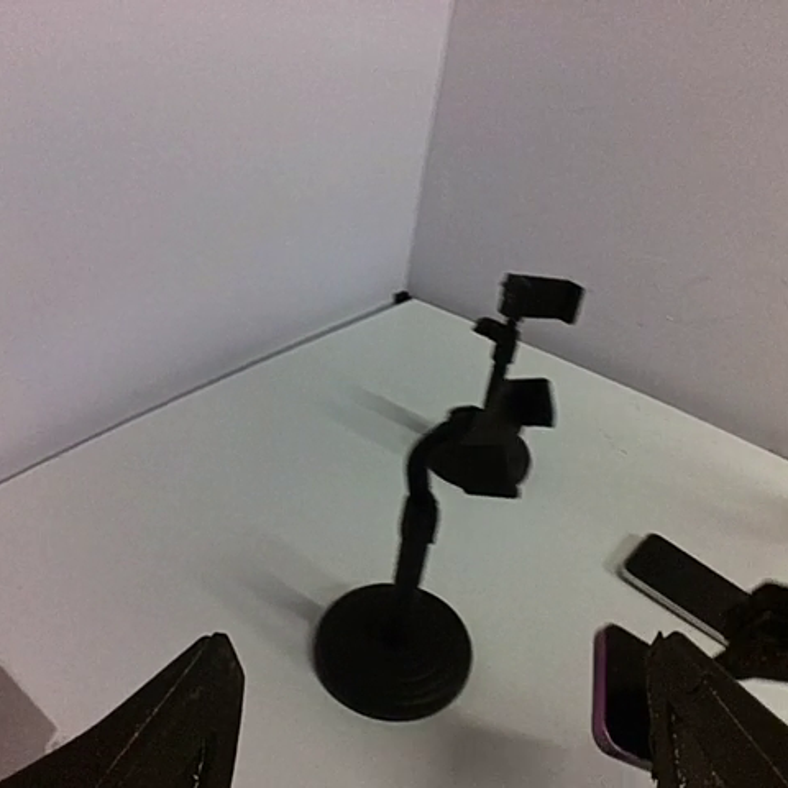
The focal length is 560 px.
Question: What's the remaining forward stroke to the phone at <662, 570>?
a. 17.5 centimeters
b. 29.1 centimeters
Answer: b. 29.1 centimeters

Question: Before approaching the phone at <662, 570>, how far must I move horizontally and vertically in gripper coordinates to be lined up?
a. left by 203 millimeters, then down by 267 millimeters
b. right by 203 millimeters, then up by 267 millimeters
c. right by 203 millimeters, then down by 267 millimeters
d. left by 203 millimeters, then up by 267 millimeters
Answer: c. right by 203 millimeters, then down by 267 millimeters

